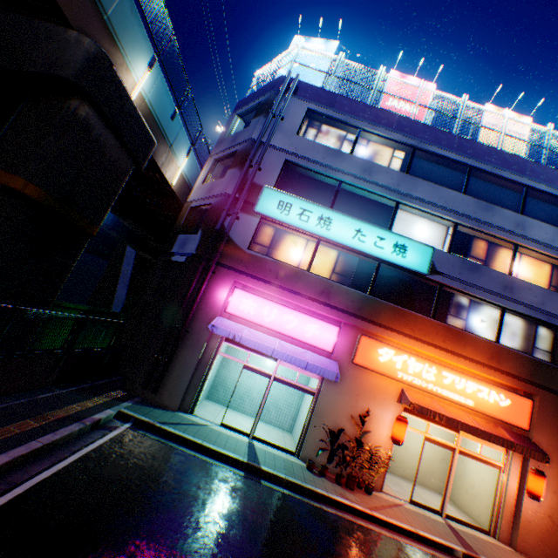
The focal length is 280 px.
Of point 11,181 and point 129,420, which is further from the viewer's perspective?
point 129,420

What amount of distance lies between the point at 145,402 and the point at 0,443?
4.93 metres

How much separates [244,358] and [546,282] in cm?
1435

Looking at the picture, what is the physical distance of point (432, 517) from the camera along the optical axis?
9.75 metres

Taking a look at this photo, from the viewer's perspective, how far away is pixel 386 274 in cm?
1238

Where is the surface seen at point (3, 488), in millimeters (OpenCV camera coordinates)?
(-4528, 3441, 4578)

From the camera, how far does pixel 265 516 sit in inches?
258

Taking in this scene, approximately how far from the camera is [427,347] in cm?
1109

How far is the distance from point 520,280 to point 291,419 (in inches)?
468

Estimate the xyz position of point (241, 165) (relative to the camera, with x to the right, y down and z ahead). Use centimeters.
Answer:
(-167, -512, 1255)

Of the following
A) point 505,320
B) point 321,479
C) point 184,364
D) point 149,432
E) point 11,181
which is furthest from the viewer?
point 505,320

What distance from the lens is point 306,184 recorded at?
43.3 feet

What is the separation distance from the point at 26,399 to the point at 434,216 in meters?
15.6

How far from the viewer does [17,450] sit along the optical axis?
5250 millimetres

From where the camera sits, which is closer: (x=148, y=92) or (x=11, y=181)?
(x=11, y=181)

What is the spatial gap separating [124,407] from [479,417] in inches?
518

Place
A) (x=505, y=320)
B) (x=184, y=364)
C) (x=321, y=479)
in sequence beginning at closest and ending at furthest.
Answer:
(x=321, y=479) → (x=184, y=364) → (x=505, y=320)

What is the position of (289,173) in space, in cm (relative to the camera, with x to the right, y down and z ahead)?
(52, -505, 1330)

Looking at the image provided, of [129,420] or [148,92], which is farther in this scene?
[148,92]

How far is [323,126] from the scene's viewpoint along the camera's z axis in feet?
45.6

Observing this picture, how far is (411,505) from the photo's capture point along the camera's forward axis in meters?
10.1

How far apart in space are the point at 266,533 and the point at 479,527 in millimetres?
9393

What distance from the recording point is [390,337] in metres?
11.1
